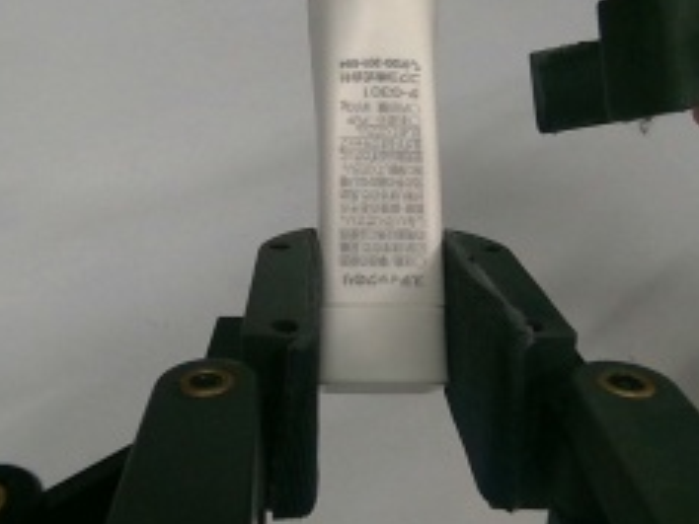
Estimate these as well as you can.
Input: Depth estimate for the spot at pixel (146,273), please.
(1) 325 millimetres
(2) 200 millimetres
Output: 2
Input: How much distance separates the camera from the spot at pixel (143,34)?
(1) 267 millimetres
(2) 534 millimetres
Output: 1
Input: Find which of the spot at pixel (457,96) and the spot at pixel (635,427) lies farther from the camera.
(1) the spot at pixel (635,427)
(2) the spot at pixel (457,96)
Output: 2
